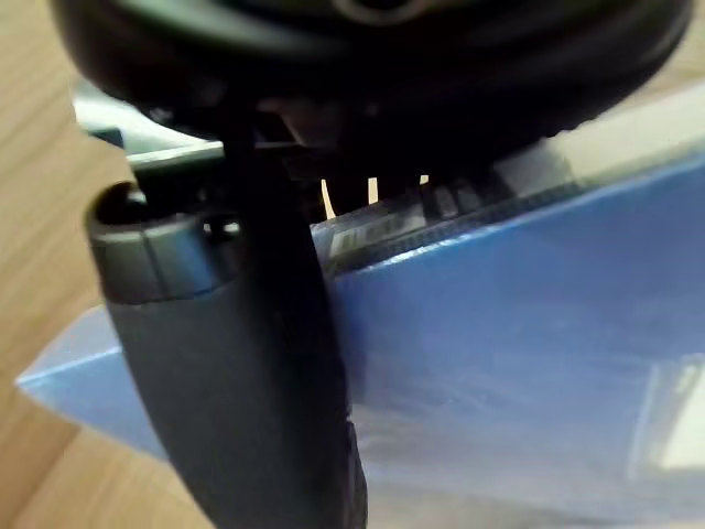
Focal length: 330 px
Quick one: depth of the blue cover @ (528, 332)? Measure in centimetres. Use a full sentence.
The camera is separated from the blue cover @ (528, 332) by 7.4 cm.
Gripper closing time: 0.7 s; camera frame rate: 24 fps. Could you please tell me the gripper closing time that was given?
The gripper closing time given is 0.7 s.
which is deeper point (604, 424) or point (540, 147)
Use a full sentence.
Of the two, point (604, 424) and point (540, 147), the farther is point (604, 424).
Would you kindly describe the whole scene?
Dark gripper-like parts fill the top and left of the view, close to the camera. Behind them is a large, shiny blue object with a pointed corner at the left and a pale patch at the right. It is above a tan, wood-like surface, and much of the picture is blurry.
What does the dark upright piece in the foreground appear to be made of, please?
Probably matte black plastic or rubber.
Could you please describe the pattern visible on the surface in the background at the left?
It has a light tan, wood-like grain with faint streaks.
